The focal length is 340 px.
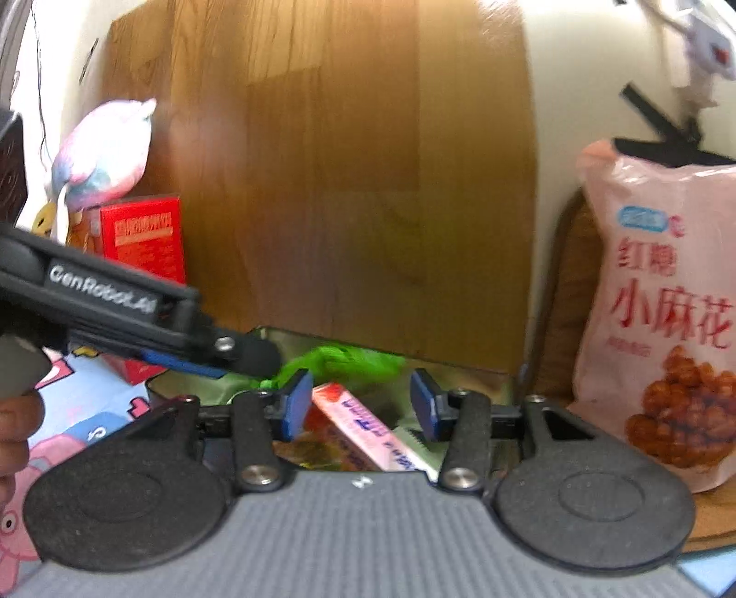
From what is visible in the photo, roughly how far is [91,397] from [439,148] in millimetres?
411

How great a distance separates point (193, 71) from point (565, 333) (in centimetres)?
48.6

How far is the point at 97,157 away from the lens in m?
0.28

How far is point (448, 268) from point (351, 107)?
15.6 cm

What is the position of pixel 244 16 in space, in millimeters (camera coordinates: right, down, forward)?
(-128, -309, 268)

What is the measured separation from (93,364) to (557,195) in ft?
1.75

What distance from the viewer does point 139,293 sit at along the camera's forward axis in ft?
0.30

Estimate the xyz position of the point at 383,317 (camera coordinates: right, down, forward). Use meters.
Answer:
(0.021, 0.019, 0.312)

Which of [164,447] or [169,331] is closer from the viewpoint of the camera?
[164,447]

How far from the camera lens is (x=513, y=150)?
213 millimetres

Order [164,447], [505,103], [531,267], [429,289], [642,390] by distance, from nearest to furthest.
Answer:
[164,447], [642,390], [505,103], [531,267], [429,289]

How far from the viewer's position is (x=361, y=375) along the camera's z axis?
0.23 metres

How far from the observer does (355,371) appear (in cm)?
23.4

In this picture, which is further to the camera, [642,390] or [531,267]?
[531,267]

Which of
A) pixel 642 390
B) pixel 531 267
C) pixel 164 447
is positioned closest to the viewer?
pixel 164 447

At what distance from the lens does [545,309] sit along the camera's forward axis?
258 millimetres

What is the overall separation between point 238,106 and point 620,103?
361 millimetres

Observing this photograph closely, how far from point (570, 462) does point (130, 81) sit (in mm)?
615

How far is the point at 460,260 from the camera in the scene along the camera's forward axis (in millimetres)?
265

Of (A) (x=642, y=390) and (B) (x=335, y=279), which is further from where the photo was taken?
(B) (x=335, y=279)

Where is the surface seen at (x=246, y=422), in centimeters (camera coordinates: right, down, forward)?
(-2.8, 3.1, 7.6)

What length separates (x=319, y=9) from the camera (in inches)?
9.39

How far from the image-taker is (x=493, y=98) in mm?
206
